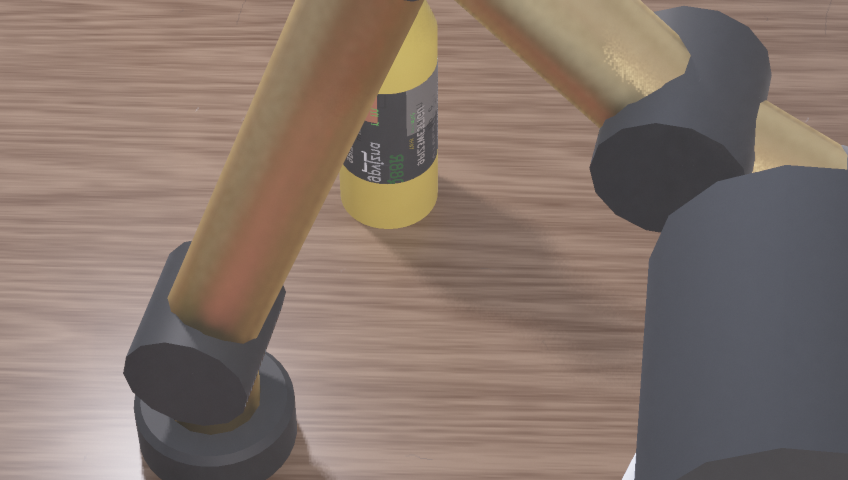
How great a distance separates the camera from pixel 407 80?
1265 mm

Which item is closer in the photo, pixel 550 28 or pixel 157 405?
pixel 550 28

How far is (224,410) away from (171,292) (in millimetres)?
69

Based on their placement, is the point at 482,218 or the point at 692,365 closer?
the point at 692,365

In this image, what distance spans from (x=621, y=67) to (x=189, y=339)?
31.6 centimetres

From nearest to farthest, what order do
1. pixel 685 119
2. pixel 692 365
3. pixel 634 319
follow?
pixel 692 365 → pixel 685 119 → pixel 634 319

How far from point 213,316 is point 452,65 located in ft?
1.232

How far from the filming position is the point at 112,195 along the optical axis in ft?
4.511

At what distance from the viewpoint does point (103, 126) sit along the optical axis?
1415 mm

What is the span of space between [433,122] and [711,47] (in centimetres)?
38.2

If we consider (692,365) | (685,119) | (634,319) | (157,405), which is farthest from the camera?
(634,319)

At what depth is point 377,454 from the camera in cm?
124.4

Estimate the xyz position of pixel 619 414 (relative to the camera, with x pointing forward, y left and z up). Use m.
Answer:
(1.262, -0.110, -0.099)

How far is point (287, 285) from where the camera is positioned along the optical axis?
4.351ft

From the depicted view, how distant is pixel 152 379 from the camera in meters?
1.165

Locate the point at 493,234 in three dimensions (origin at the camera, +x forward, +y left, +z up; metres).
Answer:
(1.352, -0.042, 0.003)

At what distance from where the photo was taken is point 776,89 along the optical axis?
1.434 m

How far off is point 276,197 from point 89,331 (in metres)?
0.292

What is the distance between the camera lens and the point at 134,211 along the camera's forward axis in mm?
1366

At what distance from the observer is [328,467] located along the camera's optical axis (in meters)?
1.238

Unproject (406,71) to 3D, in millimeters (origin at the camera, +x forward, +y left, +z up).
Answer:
(1260, 10, 95)

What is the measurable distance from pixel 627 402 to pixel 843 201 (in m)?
0.757

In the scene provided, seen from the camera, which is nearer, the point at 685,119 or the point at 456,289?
the point at 685,119
